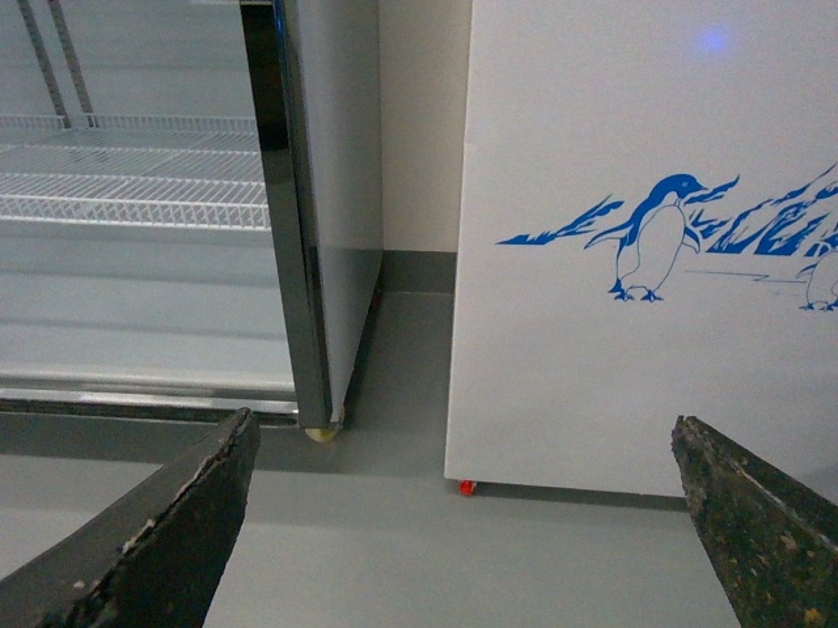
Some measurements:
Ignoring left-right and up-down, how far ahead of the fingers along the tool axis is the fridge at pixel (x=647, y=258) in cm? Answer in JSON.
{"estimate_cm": 36}
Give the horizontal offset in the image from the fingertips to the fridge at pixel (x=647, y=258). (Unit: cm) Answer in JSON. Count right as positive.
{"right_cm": 20}
